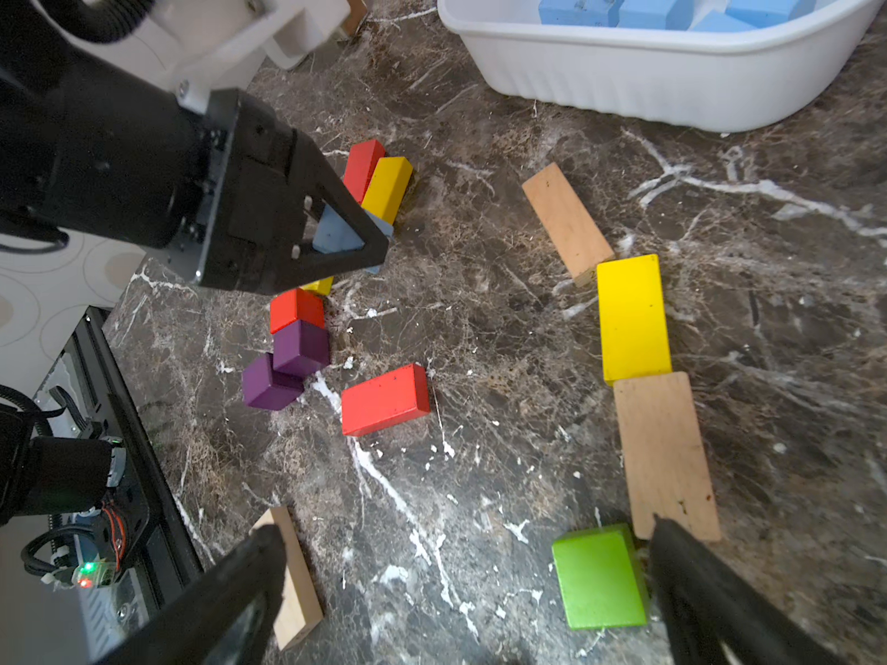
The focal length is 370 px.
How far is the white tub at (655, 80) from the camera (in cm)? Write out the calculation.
True span ≈ 19.8 cm
Opposite edges: (477, 65), (842, 65)
Apparent span = 842 − 477 = 365 px
Depth = focal length × true span / apparent span = 370 × 19.8 / 365 = 20.1 cm
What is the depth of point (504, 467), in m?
0.208
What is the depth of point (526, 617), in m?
0.181
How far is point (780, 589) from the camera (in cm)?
14.5
